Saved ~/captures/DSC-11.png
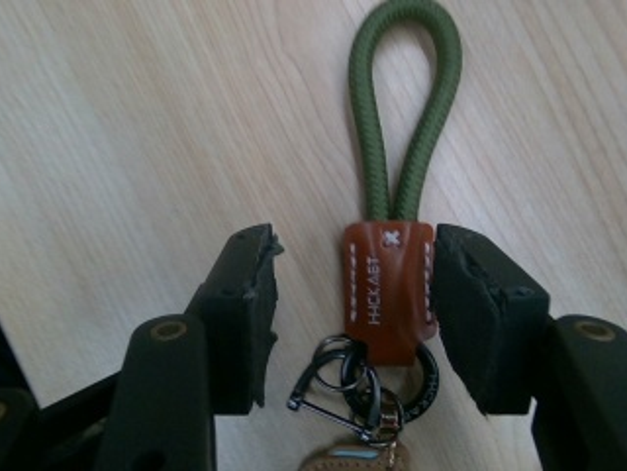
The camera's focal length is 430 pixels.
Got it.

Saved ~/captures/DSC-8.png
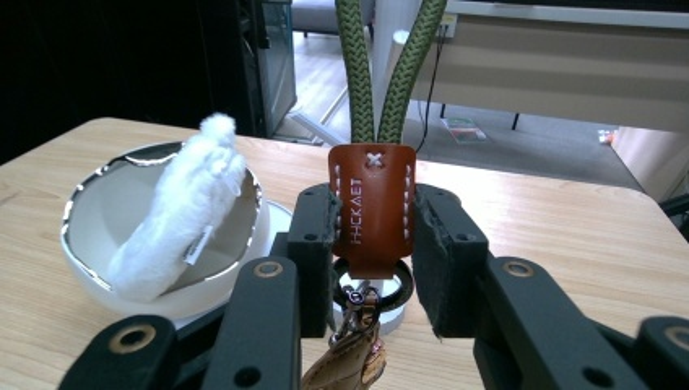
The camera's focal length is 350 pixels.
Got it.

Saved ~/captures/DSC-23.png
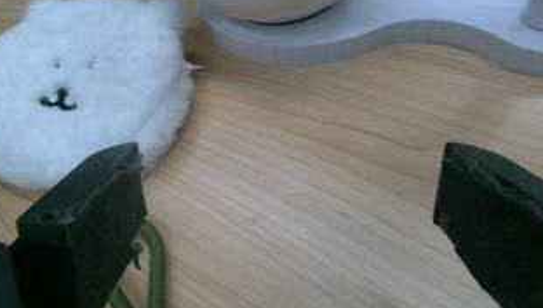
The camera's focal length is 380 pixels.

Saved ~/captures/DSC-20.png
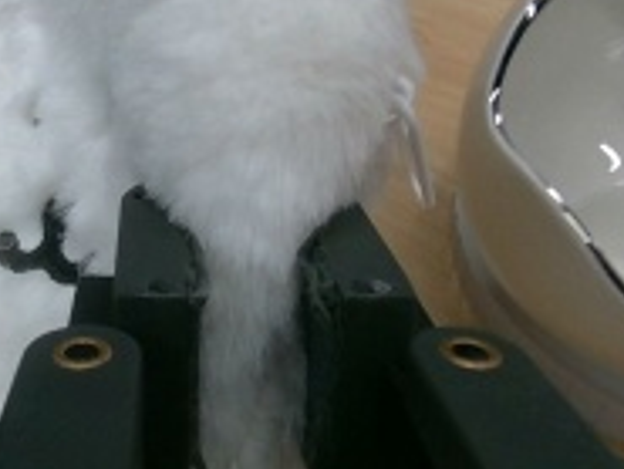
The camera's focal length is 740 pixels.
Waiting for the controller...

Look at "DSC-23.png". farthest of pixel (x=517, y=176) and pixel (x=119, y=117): pixel (x=119, y=117)
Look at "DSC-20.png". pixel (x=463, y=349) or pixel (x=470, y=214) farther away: pixel (x=470, y=214)
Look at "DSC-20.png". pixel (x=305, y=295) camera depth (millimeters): 82
